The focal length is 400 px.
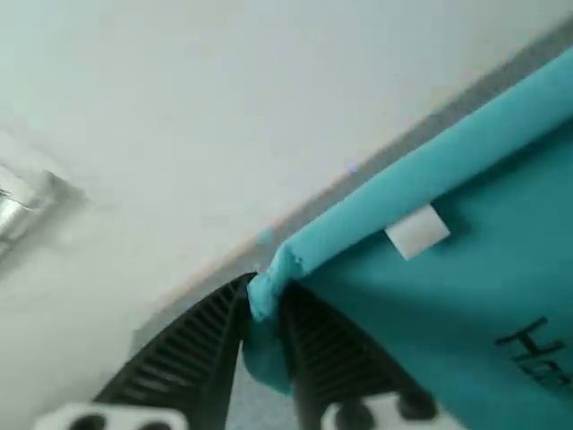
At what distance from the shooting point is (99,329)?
2.638 feet

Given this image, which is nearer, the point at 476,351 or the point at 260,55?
the point at 476,351

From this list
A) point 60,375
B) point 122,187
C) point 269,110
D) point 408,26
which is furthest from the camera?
point 60,375

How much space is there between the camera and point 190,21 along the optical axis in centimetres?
47.2

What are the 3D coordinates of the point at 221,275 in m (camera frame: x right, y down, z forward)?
(-0.096, 0.089, 0.609)

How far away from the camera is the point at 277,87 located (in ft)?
1.626

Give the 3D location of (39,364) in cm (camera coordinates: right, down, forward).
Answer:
(-52.8, 31.8, 87.0)

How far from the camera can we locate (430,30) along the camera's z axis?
0.454m

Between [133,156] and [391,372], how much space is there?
545 mm

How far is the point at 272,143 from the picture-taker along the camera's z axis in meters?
0.537

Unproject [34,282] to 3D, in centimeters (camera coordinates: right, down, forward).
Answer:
(-44.7, 11.8, 72.3)

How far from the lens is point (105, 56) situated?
48.9 cm

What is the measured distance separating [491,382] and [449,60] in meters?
0.429

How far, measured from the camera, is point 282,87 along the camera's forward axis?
19.50 inches

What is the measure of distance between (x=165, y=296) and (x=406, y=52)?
55.7cm

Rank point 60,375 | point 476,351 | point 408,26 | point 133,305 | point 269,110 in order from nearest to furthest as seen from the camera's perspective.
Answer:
point 476,351, point 408,26, point 269,110, point 133,305, point 60,375

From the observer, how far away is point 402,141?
1.711 feet

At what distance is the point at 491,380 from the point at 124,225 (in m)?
0.592

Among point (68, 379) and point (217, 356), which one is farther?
point (68, 379)

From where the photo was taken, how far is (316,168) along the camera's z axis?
56.4 centimetres

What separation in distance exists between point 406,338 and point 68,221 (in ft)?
2.068

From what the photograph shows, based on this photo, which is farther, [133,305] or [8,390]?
[8,390]

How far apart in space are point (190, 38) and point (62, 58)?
0.520 feet
